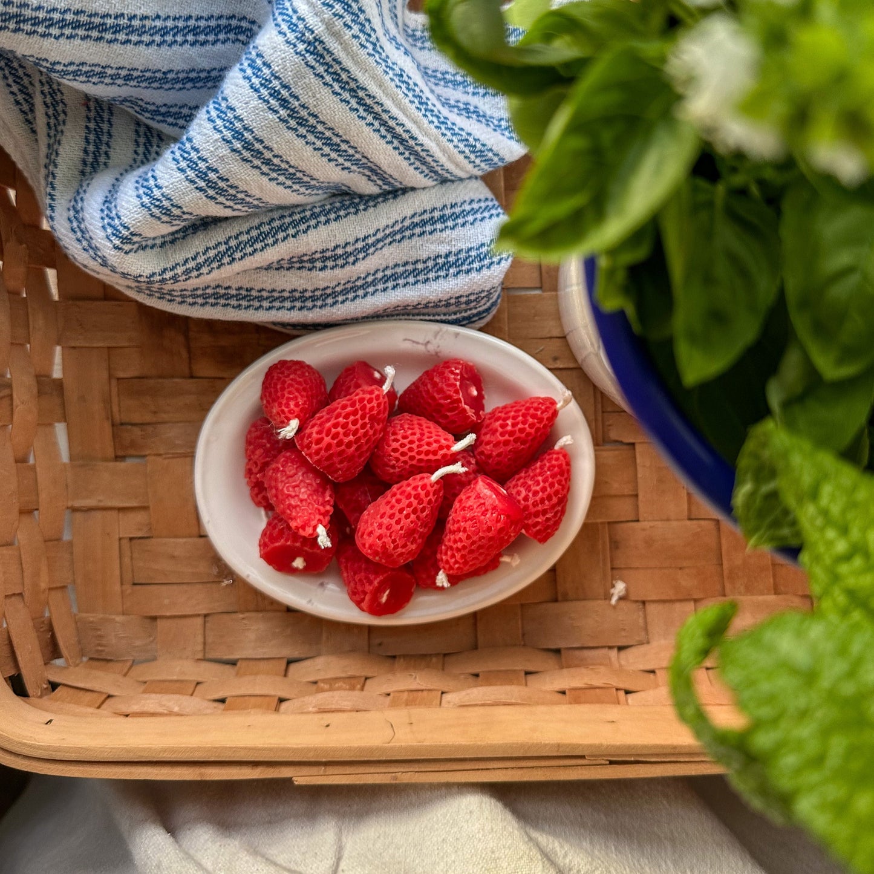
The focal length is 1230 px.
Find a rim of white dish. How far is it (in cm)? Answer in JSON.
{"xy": [400, 616], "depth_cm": 40.6}
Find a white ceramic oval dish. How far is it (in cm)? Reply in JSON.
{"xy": [407, 363], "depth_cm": 42.4}
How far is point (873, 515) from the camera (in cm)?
20.2
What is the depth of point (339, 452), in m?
0.378
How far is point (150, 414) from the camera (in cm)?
42.6
